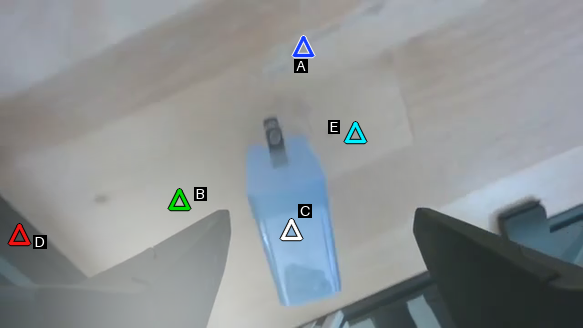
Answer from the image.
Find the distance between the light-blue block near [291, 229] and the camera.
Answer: Maybe 4.4 inches.
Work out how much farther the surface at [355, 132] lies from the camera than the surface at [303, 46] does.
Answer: Something like 0.8 inches.
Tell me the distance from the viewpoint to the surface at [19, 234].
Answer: About 5.4 inches from the camera.
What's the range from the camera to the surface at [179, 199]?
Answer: Its depth is about 6.0 inches.
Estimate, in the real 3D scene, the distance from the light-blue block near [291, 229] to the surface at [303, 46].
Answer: That's roughly 3.1 inches.
